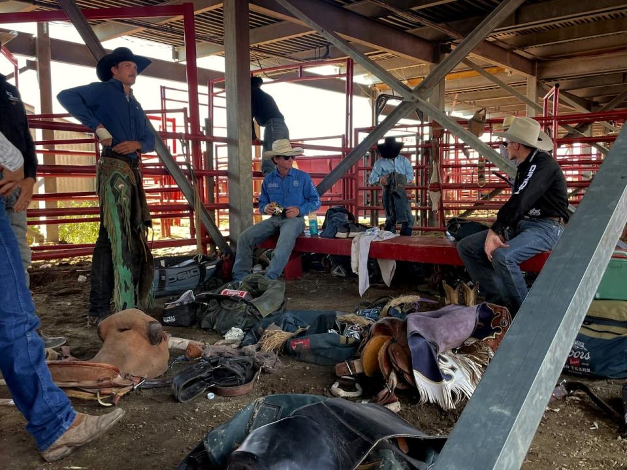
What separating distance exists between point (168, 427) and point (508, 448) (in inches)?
87.3

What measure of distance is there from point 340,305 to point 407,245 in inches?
34.6

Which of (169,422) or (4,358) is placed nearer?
(4,358)

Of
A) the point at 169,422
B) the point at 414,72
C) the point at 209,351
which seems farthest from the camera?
the point at 414,72

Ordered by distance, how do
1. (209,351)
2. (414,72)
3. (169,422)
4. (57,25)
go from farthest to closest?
(414,72)
(57,25)
(209,351)
(169,422)

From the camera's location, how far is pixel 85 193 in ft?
20.4

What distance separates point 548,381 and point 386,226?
7.33 metres

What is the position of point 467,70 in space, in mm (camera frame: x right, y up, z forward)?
(3302, 3525, 11375)

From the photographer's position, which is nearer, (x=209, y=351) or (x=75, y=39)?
(x=209, y=351)

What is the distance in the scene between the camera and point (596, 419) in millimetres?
2740

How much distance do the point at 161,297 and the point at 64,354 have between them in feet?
6.71

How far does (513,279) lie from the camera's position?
402cm

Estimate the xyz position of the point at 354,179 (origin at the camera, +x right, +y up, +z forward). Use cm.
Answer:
(64, 87, 831)

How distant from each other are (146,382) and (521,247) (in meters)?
2.83

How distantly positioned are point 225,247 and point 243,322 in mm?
2274

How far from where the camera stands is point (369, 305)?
4.62 meters

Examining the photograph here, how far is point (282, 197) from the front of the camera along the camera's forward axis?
597 cm

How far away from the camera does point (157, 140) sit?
5.58 metres

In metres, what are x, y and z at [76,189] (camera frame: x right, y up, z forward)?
(-6.56, 1.26, 14.75)

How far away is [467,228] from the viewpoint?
16.9 feet

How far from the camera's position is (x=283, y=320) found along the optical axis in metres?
4.09

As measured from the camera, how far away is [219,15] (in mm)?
7602
